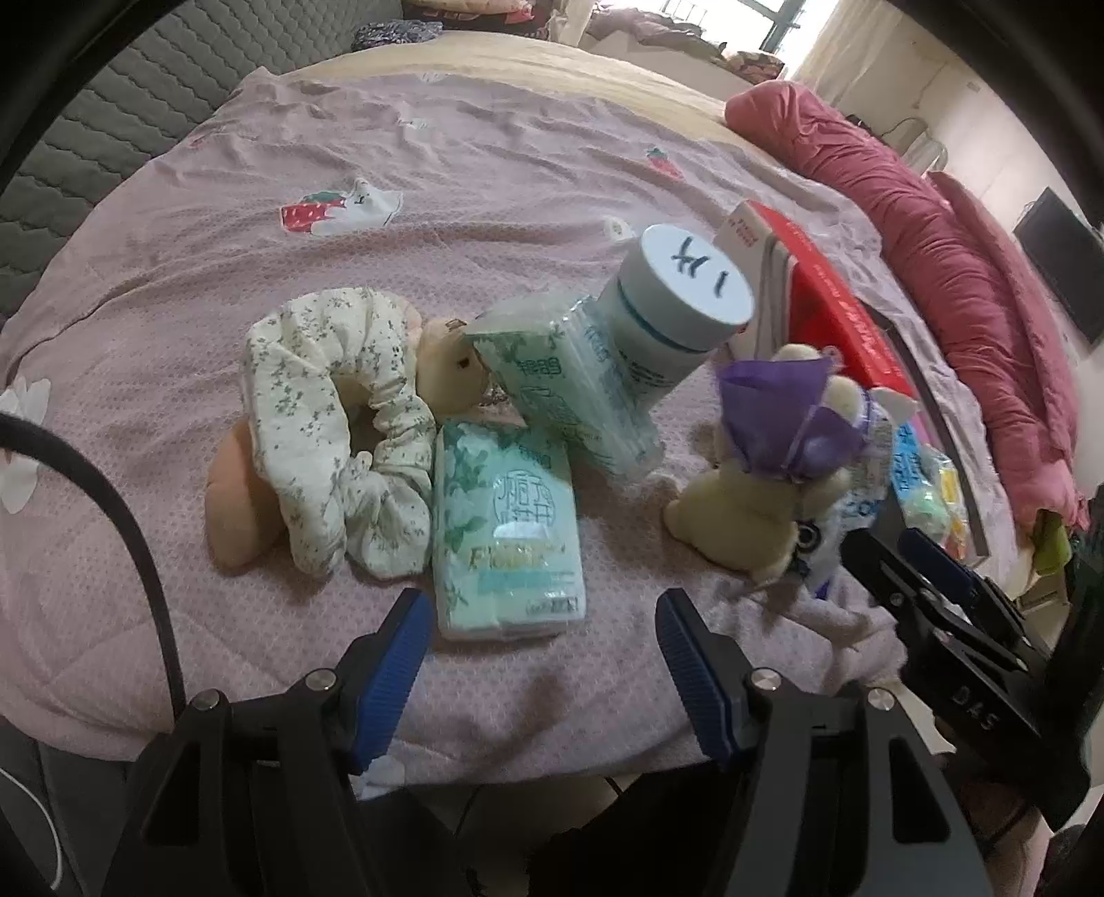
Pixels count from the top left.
Suppose the pale green foil-wrapped packet at (508, 568) is pushed on its right side, camera view. Does it slide toward the white jar? no
If a robot that mixes up left and right were told to grab the one on the left in this view, which of the pale green foil-wrapped packet at (508, 568) or the white jar would it grab? the white jar
In a NumPy image array indexed as img[row, col] with row 0 at the top, is the row index of the pale green foil-wrapped packet at (508, 568) larger than that of the white jar? yes
